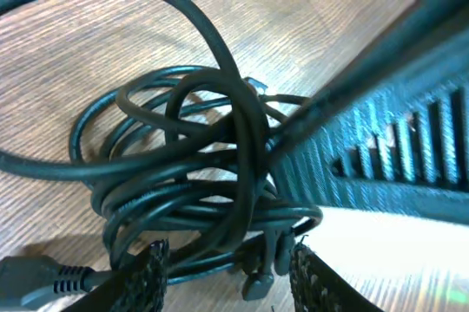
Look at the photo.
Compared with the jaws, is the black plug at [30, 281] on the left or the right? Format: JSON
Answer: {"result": "left"}
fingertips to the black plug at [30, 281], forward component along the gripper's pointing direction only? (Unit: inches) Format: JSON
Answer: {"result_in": 0.3}
